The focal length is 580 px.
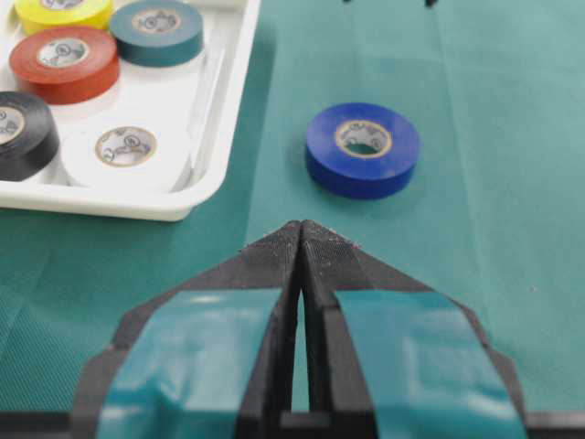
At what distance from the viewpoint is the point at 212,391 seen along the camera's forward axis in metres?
0.07

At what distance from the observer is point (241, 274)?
105 millimetres

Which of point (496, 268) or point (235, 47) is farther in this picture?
point (235, 47)

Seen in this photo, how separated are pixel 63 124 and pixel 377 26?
24.6 centimetres

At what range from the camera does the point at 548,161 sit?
35.8cm

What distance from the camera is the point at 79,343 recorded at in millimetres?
260

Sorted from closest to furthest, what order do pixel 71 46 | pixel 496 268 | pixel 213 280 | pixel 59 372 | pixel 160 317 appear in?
pixel 160 317 → pixel 213 280 → pixel 59 372 → pixel 496 268 → pixel 71 46

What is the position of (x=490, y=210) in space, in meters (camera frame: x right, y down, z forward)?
(0.117, -0.003, 0.328)

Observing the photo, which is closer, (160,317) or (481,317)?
(160,317)

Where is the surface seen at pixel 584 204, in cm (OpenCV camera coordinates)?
(17.5, -0.7, 33.5)

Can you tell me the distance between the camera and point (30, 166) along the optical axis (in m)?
0.32

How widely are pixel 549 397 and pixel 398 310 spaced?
8.39 inches

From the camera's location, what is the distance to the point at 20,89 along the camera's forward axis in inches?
14.17

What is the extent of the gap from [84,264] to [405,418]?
0.25 m

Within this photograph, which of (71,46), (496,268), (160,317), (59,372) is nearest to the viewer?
(160,317)

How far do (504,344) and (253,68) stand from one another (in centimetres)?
24.5

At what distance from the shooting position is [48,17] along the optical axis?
0.40 m

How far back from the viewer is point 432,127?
374 millimetres

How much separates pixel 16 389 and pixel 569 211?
0.30 metres

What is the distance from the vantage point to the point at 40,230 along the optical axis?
302 mm

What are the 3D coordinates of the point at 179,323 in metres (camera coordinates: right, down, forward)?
(-0.014, 0.015, 0.080)

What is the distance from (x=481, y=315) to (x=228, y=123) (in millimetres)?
162

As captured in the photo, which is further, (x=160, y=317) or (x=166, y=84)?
(x=166, y=84)
